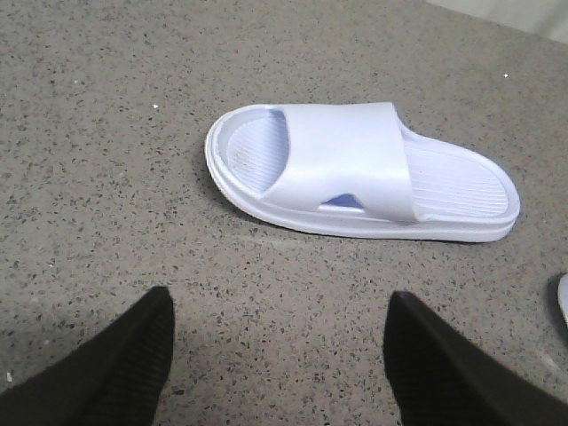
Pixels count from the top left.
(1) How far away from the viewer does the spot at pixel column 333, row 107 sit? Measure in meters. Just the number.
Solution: 0.303
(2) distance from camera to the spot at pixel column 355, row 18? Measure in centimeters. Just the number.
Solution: 46.0
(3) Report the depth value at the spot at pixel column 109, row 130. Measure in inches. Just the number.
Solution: 11.3
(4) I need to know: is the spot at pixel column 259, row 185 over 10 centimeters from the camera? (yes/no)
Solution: Yes
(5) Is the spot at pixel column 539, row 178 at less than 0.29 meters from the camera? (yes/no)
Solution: No
